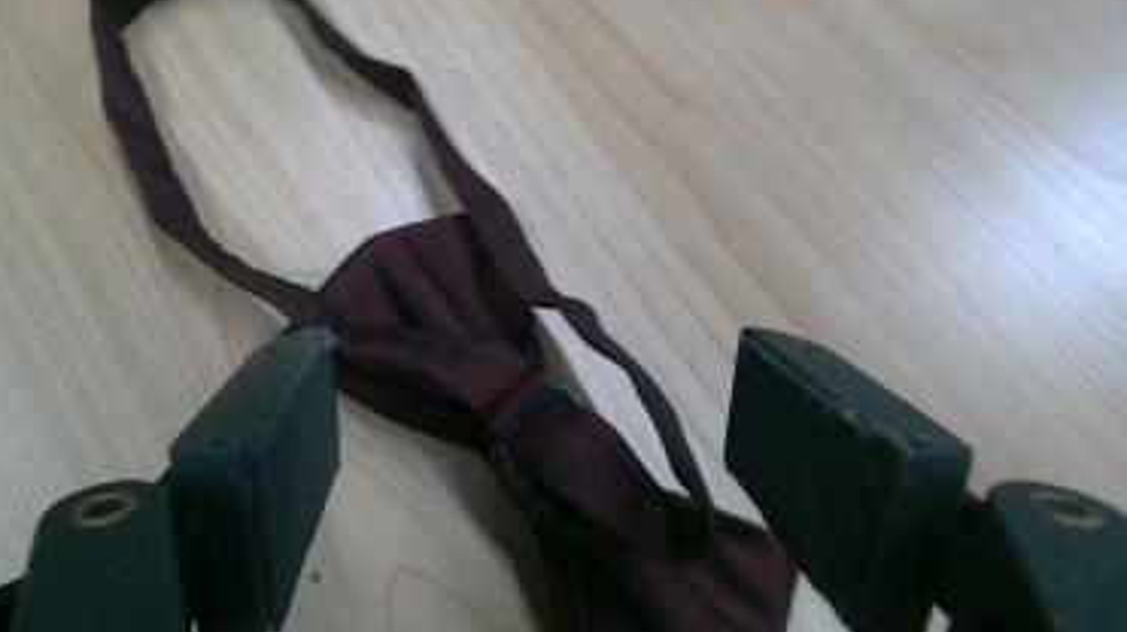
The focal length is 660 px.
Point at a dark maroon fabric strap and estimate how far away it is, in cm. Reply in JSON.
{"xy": [672, 575], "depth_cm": 11.9}
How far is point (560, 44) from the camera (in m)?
0.180
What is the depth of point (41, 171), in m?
0.161
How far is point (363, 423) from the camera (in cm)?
14.1
